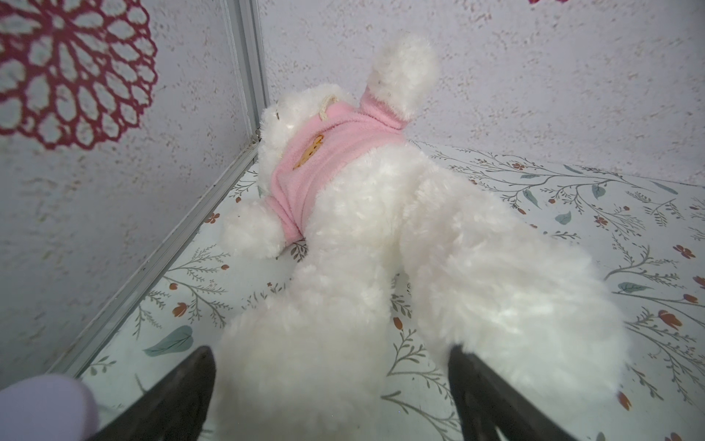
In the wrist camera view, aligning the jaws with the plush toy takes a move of 6.1 centimetres to the right and 2.7 centimetres up.
